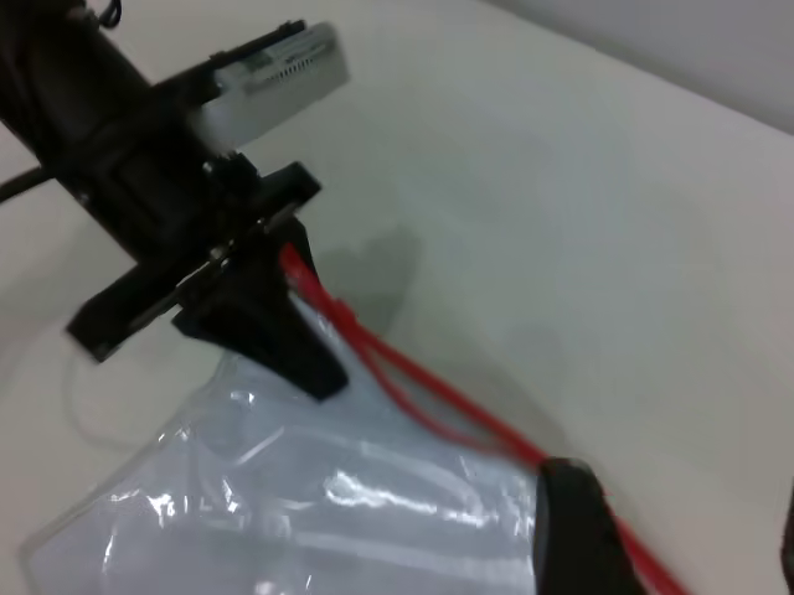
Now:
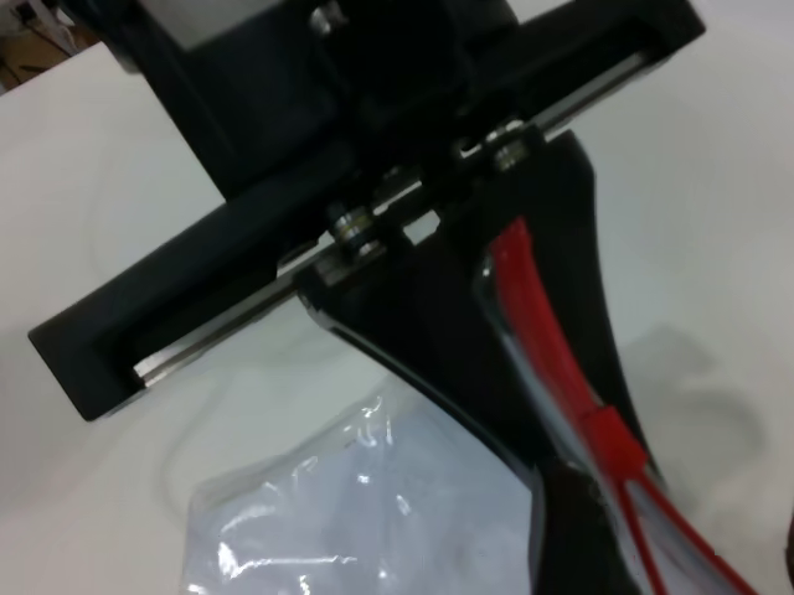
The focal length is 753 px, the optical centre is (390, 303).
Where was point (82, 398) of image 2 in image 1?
moved
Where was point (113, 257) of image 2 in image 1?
out of view
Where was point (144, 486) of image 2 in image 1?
[27, 399]
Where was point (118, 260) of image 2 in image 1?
out of view
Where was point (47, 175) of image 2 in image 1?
out of view
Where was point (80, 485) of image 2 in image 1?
out of view
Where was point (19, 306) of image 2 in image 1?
out of view
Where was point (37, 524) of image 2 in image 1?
out of view
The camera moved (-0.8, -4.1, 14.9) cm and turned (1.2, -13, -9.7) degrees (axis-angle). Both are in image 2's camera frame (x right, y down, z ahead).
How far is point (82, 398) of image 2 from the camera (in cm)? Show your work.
Same point in image 1: it moved, so can't triangulate
Depth by eye ≈ 13.1 cm
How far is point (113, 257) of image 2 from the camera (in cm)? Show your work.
Same point in image 1: out of view, so can't triangulate
Depth by eye ≈ 42.7 cm
